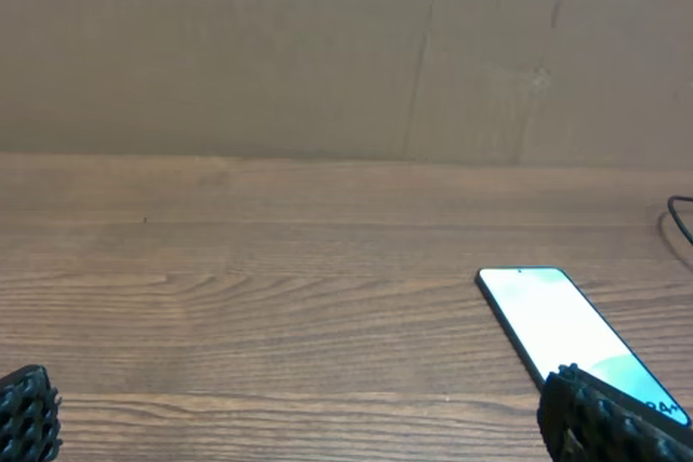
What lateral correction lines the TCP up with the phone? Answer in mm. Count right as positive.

192

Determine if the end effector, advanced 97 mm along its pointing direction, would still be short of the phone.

yes

